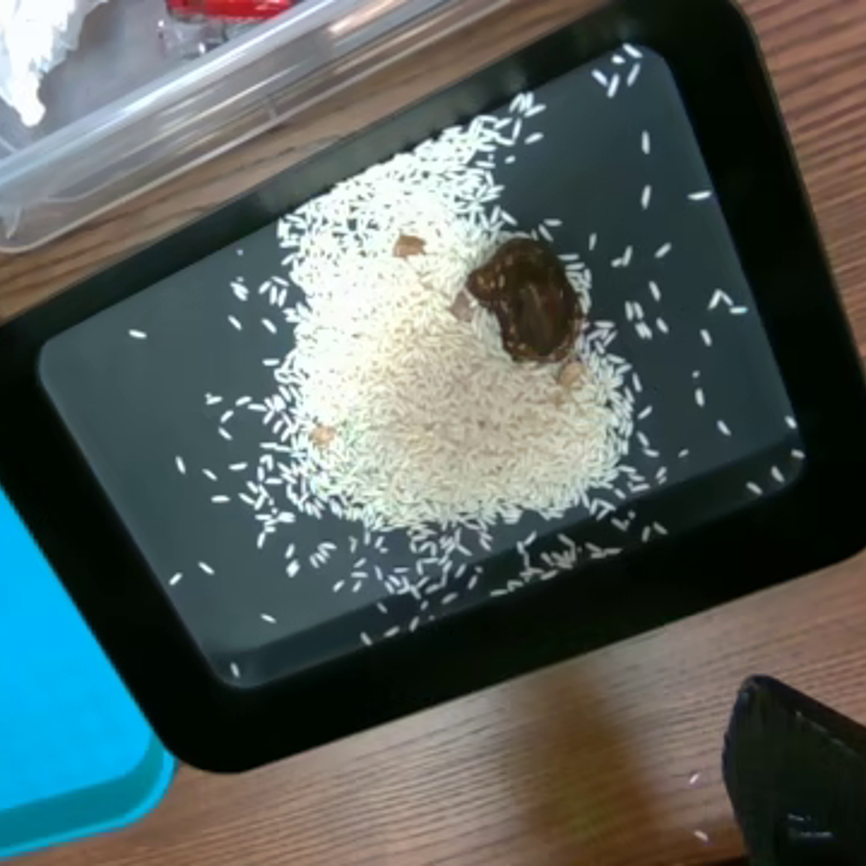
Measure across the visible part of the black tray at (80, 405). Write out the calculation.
Real size: about 27.4 cm
Opposite edges: (34, 532), (819, 248)
Size in the image = sqrt((819 - 34)^2 + (532 - 248)^2) = 835 px
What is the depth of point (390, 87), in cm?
25.8
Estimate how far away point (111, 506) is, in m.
0.31
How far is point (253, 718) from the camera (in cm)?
32.2
